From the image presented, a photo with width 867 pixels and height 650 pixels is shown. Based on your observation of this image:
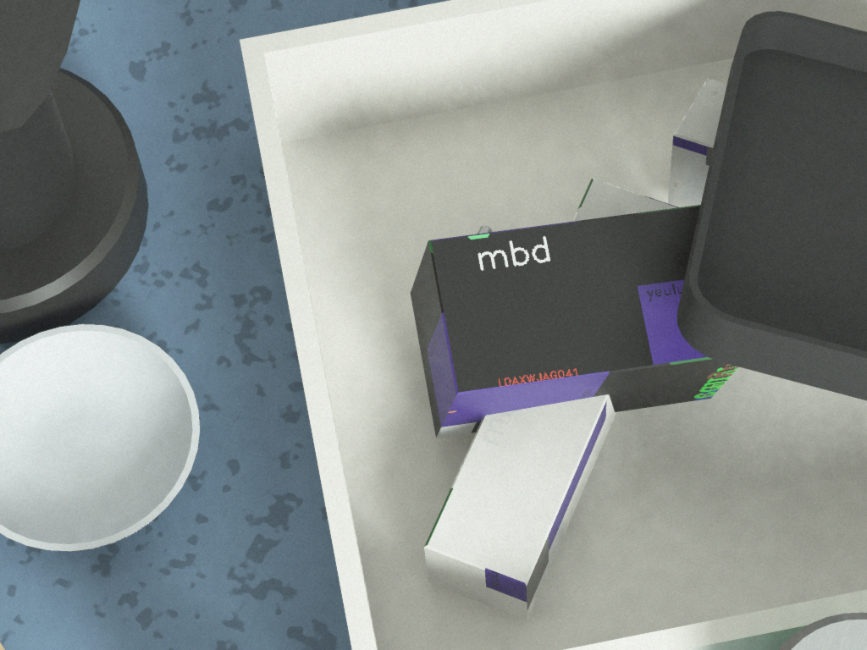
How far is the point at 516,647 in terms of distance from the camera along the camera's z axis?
3.069 feet

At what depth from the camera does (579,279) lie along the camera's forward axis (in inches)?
35.97

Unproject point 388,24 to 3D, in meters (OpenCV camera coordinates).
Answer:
(-0.019, -0.127, 0.988)

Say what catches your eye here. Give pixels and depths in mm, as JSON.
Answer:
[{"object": "bowl", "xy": [91, 436], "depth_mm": 985}]

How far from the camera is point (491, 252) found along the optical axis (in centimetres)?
91.3

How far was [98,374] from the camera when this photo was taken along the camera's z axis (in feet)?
3.254

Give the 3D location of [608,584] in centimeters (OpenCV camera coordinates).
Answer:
(7.0, 10.5, 94.6)

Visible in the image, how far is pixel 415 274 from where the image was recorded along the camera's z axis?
3.328 feet

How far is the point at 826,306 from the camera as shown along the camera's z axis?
35.15 inches

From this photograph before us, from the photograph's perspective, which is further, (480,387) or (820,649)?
(480,387)

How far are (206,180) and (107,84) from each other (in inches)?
2.78

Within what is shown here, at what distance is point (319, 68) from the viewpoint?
1.002 m

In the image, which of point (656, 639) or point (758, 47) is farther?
point (758, 47)

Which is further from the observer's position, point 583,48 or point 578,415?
point 583,48

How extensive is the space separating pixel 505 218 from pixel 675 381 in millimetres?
129

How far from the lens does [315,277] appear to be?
40.00 inches

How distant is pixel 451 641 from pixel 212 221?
0.224 m
